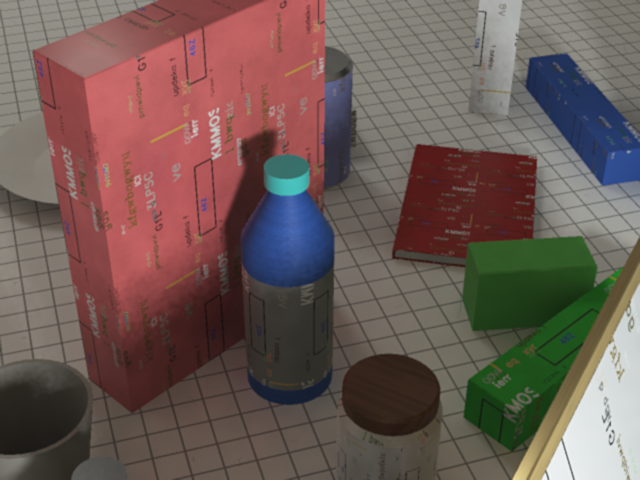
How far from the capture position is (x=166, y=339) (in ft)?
2.58

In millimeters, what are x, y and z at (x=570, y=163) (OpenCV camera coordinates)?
(246, -75, 1064)

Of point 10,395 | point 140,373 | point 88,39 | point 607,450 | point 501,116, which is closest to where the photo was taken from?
point 607,450

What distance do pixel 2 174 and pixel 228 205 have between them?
0.34 metres

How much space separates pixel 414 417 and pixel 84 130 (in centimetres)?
26.4

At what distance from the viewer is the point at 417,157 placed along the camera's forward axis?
1.05 meters

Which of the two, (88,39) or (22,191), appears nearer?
(88,39)

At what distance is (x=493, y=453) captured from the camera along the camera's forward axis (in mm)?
766

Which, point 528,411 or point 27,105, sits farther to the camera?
point 27,105

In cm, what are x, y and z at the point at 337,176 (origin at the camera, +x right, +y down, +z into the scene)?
(1.6, -6.0, 101.9)

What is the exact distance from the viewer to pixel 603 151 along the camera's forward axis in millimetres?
1020

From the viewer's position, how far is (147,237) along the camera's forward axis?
724 mm

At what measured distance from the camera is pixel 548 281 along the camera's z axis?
84.3cm

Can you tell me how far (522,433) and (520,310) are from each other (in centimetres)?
12.5

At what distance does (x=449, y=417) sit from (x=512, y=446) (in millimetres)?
53

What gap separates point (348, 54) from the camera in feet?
4.08

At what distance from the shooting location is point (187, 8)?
701 mm
